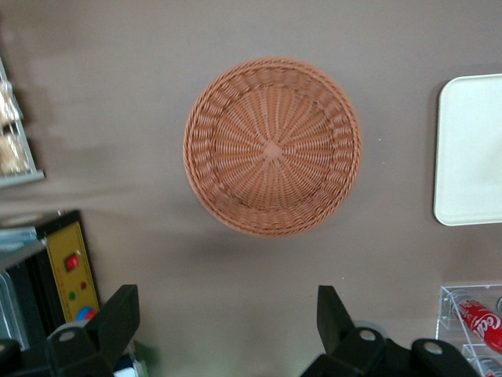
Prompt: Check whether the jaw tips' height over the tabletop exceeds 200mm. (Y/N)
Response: Y

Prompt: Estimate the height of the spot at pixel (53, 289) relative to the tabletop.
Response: 117mm

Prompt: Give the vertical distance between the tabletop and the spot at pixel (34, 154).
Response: 0mm

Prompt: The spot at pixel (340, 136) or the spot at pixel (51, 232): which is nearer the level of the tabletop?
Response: the spot at pixel (340, 136)

